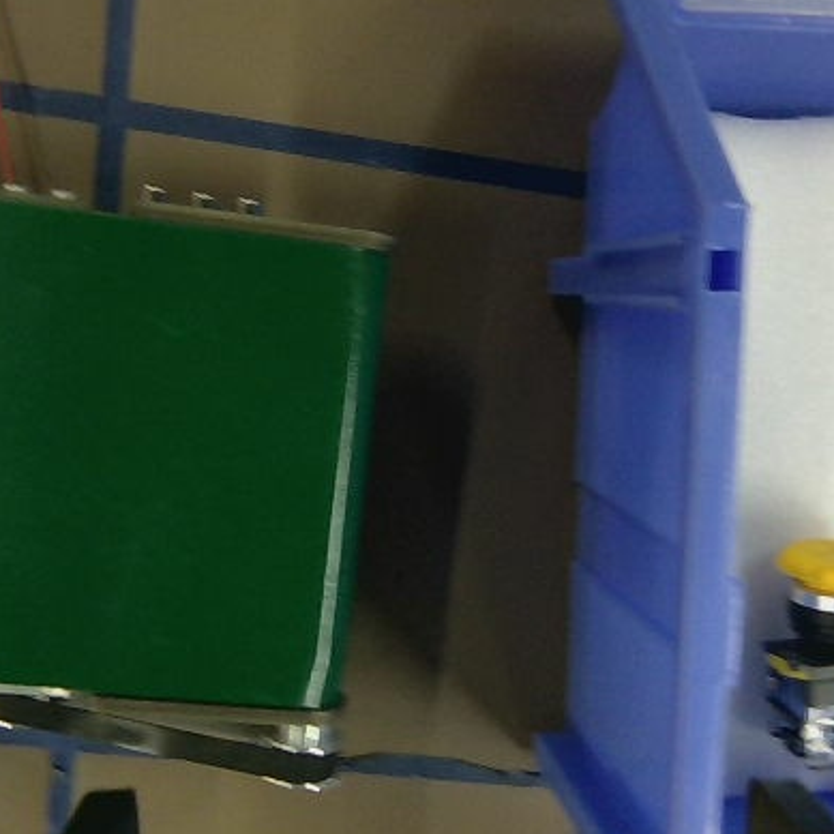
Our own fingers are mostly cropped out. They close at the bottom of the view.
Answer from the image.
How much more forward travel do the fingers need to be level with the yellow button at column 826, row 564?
207 millimetres in the pointing direction.
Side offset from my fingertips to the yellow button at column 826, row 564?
About 158 millimetres to the right, I think.
